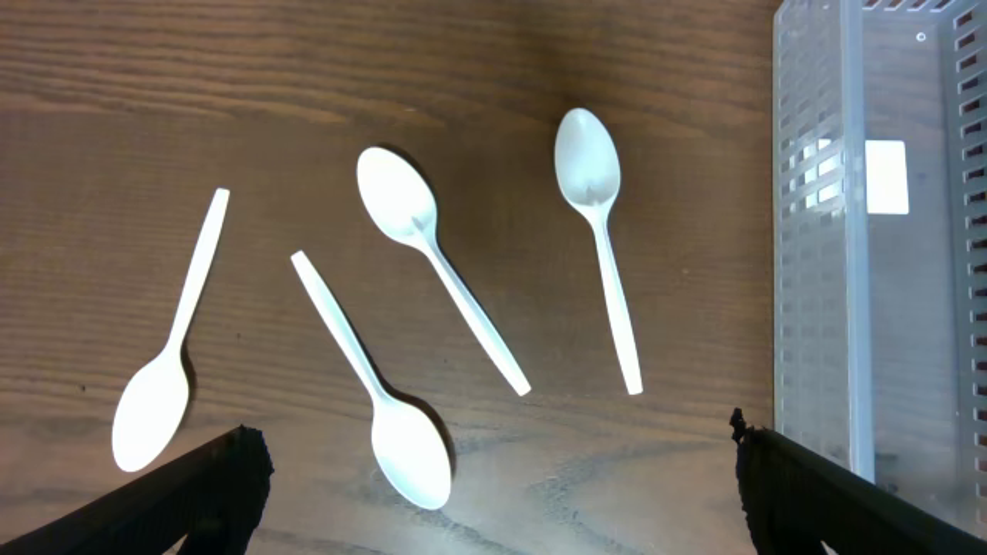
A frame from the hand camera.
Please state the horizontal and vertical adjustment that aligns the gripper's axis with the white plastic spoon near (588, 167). 5.3 centimetres to the right; 0.1 centimetres up.
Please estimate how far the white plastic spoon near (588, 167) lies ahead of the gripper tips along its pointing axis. 22.3 centimetres.
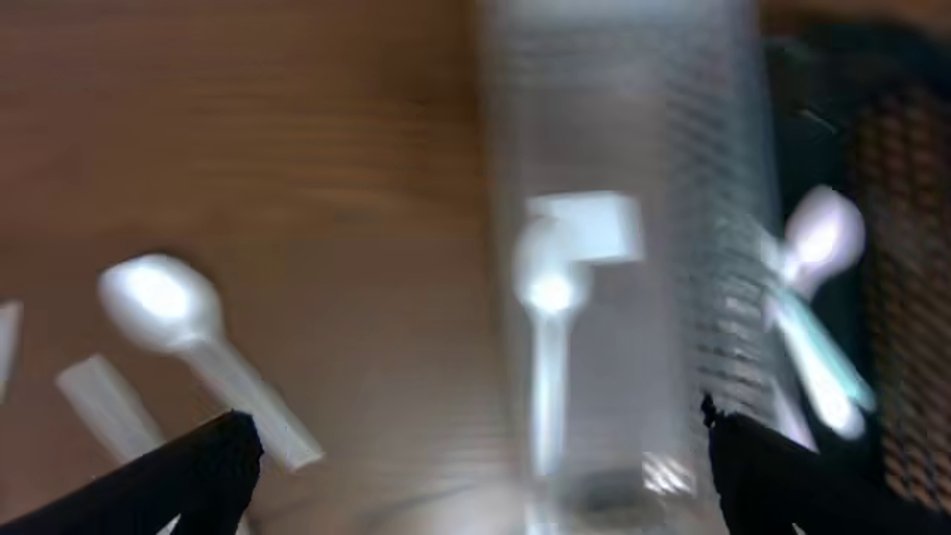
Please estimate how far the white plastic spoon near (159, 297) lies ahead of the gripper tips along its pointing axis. 19.1 centimetres.
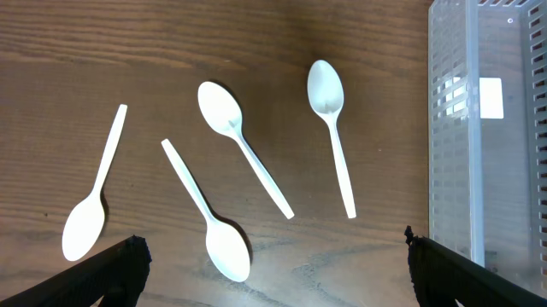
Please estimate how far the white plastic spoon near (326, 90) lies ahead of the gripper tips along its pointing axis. 22.4 centimetres.
